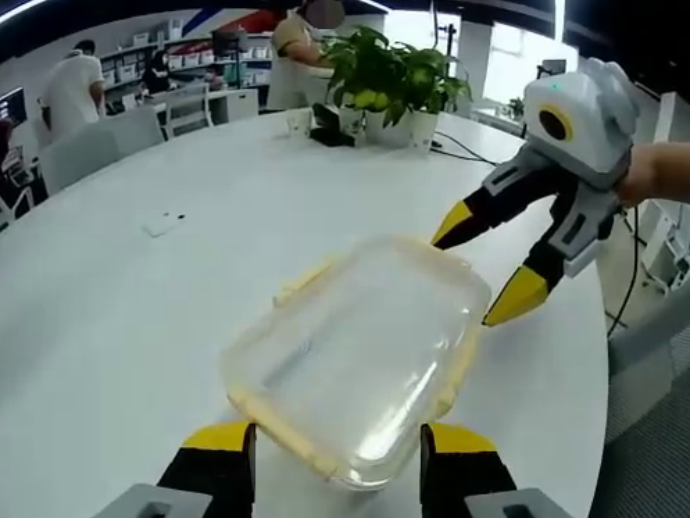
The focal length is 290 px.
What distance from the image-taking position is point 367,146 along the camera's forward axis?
723 millimetres

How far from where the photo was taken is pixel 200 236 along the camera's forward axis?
34.7 cm

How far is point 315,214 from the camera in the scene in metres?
0.405

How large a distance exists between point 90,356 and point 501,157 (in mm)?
1115

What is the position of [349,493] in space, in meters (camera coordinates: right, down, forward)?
(0.003, 0.144, 0.139)

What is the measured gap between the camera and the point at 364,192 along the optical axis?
18.89 inches

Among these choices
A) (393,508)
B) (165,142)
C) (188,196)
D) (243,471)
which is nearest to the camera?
(243,471)

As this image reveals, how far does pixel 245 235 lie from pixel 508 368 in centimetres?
32.9

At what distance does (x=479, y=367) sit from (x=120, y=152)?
1065mm

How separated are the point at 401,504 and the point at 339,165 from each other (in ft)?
1.843

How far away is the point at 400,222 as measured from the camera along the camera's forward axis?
1.335 ft

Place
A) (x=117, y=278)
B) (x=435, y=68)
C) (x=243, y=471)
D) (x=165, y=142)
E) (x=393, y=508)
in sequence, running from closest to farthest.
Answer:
(x=243, y=471), (x=393, y=508), (x=117, y=278), (x=435, y=68), (x=165, y=142)

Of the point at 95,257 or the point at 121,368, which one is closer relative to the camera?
the point at 121,368

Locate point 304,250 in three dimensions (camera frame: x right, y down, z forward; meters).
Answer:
(-0.046, -0.010, 0.335)

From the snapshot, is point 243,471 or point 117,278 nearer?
point 243,471

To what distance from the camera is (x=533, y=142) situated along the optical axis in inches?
7.17

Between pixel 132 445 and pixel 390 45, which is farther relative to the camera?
pixel 390 45

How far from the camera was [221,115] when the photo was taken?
277.2cm

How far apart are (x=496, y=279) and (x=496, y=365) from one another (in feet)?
0.432

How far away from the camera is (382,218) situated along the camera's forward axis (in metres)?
0.411

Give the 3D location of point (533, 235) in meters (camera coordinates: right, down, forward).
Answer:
(0.329, -0.049, 0.437)

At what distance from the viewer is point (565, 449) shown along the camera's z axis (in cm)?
15.5

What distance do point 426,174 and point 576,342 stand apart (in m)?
0.442
